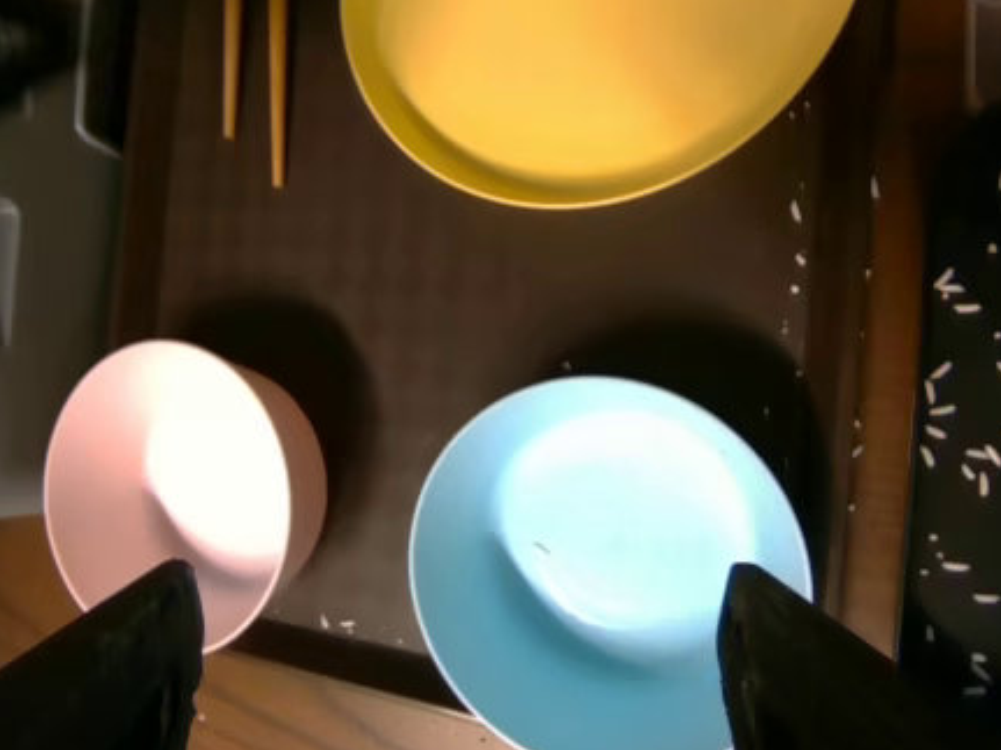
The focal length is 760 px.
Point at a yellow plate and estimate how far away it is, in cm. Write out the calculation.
Position in the image: (598, 54)
Edges: (354, 73), (814, 73)
Apparent size = 814 - 354 = 460 px
True size ≈ 16.3 cm
Distance from the camera = focal length × true size / apparent size = 760 × 16.3 / 460 = 26.9 cm
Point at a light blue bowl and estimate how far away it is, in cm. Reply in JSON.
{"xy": [609, 546], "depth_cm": 26.7}
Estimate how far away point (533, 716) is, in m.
0.24
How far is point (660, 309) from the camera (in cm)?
26.5
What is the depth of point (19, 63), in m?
0.18
